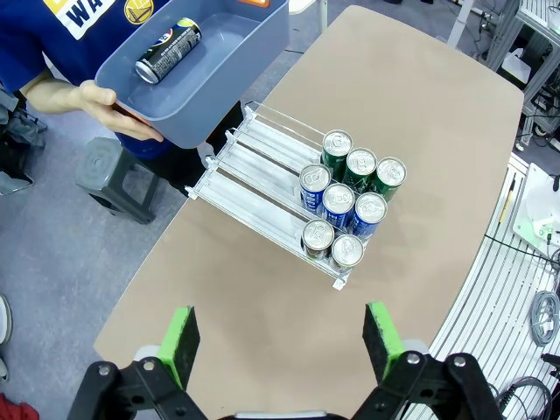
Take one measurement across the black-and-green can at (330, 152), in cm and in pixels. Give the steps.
Actual size ≈ 4.2 cm
Edge pixels: (322, 150), (346, 157)
Size in pixels = √((346 − 322)² + (157 − 150)²) = 25 px
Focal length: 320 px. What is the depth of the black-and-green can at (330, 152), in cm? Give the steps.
Distance = focal length × actual size ÷ size in pixels = 320 × 4.2 ÷ 25 = 53.8 cm
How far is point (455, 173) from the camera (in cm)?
63.2
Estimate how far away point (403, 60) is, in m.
0.731
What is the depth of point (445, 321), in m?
0.665
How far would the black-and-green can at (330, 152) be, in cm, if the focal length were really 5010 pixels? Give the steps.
Distance = focal length × actual size ÷ size in pixels = 5010 × 4.2 ÷ 25 = 841.7 cm
